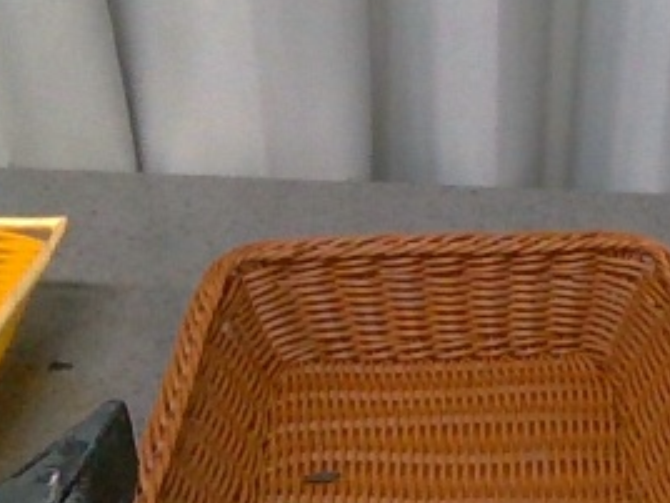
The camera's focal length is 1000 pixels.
Operator: Which would the camera see as farther away: the point at (x=248, y=394) or the point at (x=623, y=53)? Use a full sentence.
Robot: For the point at (x=248, y=394) versus the point at (x=623, y=53), the deeper object is the point at (x=623, y=53).
Operator: The point at (x=428, y=13) farther than the point at (x=516, y=299) by? Use inches. Use a full sentence.
Robot: The extra depth of the point at (x=428, y=13) over the point at (x=516, y=299) is 5.7 inches.
Operator: Which of these is closer to the viewer: the point at (x=158, y=479) or the point at (x=521, y=319)? Use a full sentence.
Robot: Of the two, the point at (x=158, y=479) and the point at (x=521, y=319), the one nearest the camera is the point at (x=158, y=479).
Operator: How much is the distance from the point at (x=516, y=299) to the point at (x=158, y=479)? Use inches. Use a full sentence.
Robot: Measured point to point, the point at (x=516, y=299) and the point at (x=158, y=479) are 8.3 inches apart.
Operator: Report the depth value at the point at (x=516, y=419). Use inches. Use a full sentence.
Robot: Measured from the camera, the point at (x=516, y=419) is 18.6 inches away.
Operator: Give me the direct distance from the point at (x=521, y=319) to the point at (x=623, y=53). Use inches. Use a full sentence.
Robot: The real-world distance between the point at (x=521, y=319) and the point at (x=623, y=53) is approximately 9.4 inches.
